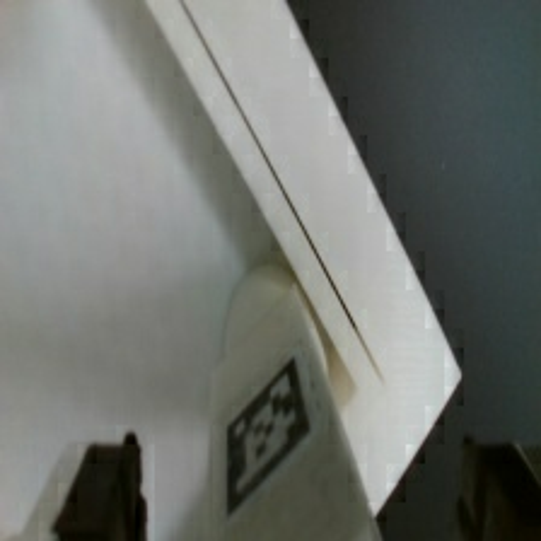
How far does the point at [380, 177] lie from the point of view of this shot? No need to be exact.
14 cm.
which of the point at [73, 426] and the point at [216, 421] does the camera see from farther away
The point at [73, 426].
Is the gap between the camera and the point at [66, 368] smaller than 6 cm? Yes or no?
No.
What depth does the camera see the point at [54, 252] at? No need to be exact.
13 cm.
What's the depth to the point at [141, 170]? No need to be exact.
13 cm.
